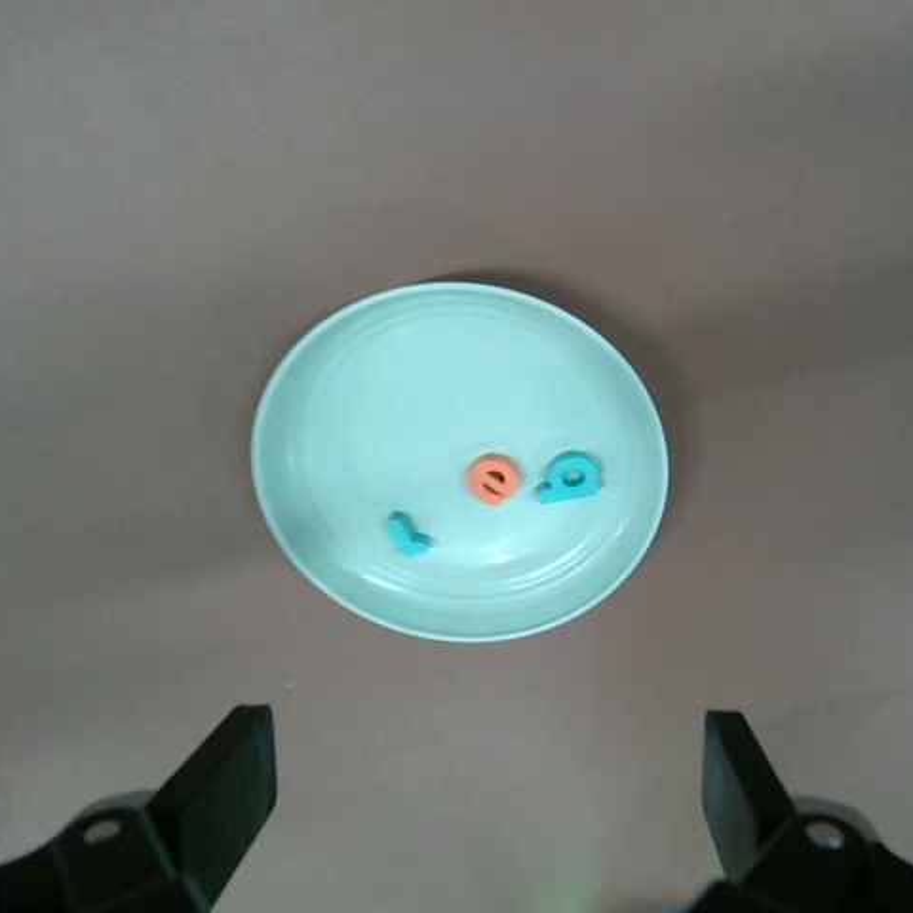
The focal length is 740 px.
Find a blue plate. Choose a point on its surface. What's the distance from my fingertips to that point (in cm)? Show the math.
Where the fingertips would meet: pixel (496, 727), depth ≈ 16.4 cm
Blue plate: pixel (423, 379), depth ≈ 34.8 cm
Forward = object depth - fingertip depth = 34.8 - 16.4 = 18.4 cm
Right of the fingertips ≈ -4.7 cm
Down from the fingertips ≈ -9.8 cm
Straight-line distance = sqrt(forward^2 + right^2 + down^2) = sqrt(18.4^2 + (-4.7)^2 + (-9.8)^2) = 21.4 cm
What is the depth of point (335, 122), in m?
0.299
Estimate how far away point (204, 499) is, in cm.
38.7
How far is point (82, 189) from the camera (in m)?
0.311
